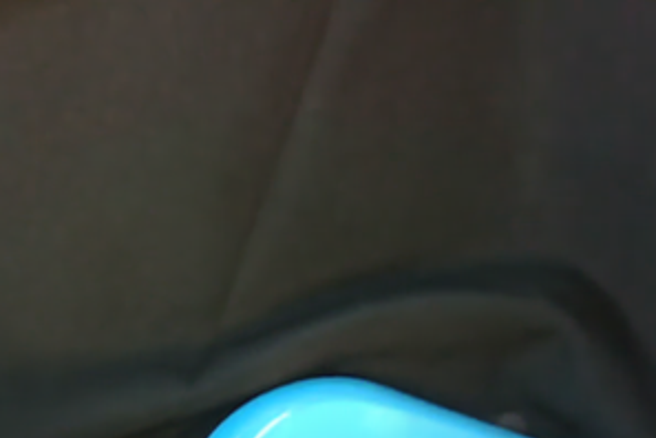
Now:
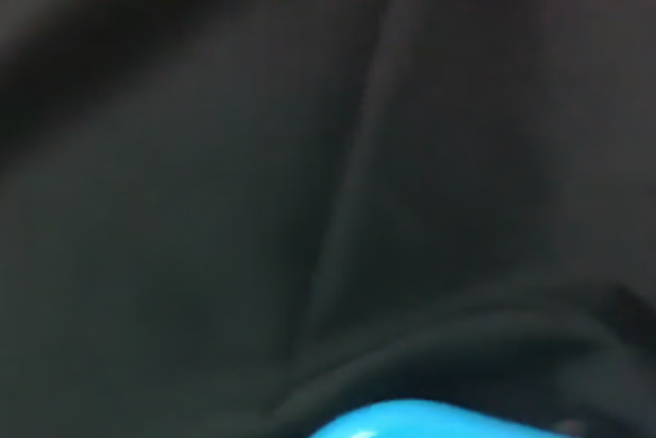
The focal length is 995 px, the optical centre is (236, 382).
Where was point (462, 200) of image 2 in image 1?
[418, 161]
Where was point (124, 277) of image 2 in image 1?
[28, 207]
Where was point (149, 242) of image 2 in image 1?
[61, 169]
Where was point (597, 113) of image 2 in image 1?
[569, 82]
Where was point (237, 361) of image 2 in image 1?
[153, 318]
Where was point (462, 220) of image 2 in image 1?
[416, 183]
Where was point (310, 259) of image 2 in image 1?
[245, 209]
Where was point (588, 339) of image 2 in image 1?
[540, 327]
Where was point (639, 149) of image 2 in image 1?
[609, 125]
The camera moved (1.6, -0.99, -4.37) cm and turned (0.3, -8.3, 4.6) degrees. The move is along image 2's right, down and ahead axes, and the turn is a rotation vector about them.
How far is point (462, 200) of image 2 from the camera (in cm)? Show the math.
Same point in image 1: (418, 161)
Lens distortion: small
Without the rotation = (418, 161) rotated by (-0.3, 8.3, -4.6) degrees = (552, 138)
Parallax in x = 552 − 462 = 90 px
Pixels from centre = 552 − 236 = 316 px
Depth = (focal length × move right − pixels from centre × move ahead) / parallax = (995 × 1.6 − 316 × (-4.37)) / 90 = (1592 − (-1380.92)) / 90 = 2972.92 / 90 = 33.0 cm
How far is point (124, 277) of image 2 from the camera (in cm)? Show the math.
Same point in image 1: (28, 207)
Lens distortion: small
Without the rotation = (28, 207) rotated by (-0.3, 8.3, -4.6) degrees = (162, 227)
Parallax in y = 227 − 277 = -50 px
Pixels from centre = 227 − 382 = -155 px
Depth = (focal length × move down − pixels from centre × move ahead) / parallax = (995 × (-0.99) − (-155) × (-4.37)) / (-50) = (-985.05 − 677.35) / (-50) = -1662.4 / (-50) = 33.2 cm
